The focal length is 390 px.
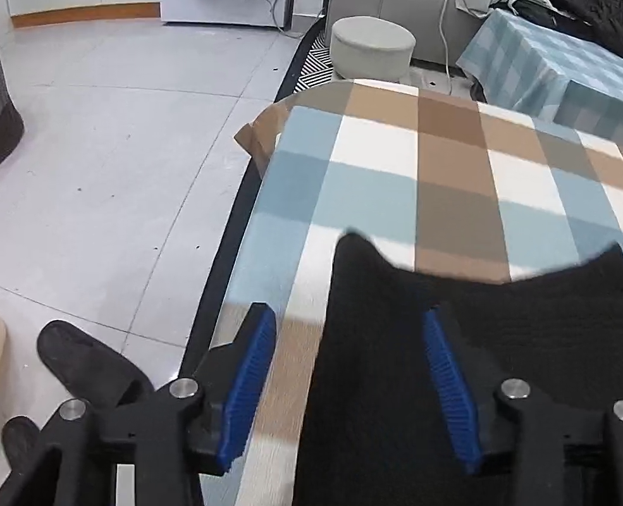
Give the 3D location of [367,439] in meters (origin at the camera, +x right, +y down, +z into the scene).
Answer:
(0.022, 0.082, 0.155)

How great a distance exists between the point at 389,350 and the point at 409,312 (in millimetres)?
27

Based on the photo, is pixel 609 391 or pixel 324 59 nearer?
pixel 609 391

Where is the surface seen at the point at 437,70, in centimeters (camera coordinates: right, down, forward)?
(52.8, -77.3, 145.9)

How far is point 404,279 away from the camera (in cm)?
21.5

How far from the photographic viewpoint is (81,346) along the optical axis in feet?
2.149

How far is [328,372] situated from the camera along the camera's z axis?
171mm

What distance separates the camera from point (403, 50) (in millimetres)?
1197

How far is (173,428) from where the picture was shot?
69mm

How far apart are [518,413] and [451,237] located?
0.197 m

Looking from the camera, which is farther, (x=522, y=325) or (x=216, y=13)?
(x=216, y=13)

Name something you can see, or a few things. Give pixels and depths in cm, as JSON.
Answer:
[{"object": "checked table", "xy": [424, 170], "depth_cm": 29.5}, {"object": "black sweater", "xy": [581, 358], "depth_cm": 18.5}]

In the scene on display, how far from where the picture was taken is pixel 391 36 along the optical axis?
124.5 centimetres

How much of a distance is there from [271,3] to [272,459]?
1.890 meters

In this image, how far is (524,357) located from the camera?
0.621 feet

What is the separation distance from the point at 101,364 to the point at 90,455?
0.694m

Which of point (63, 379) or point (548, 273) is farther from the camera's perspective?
point (63, 379)

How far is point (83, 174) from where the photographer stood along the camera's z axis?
39.06 inches
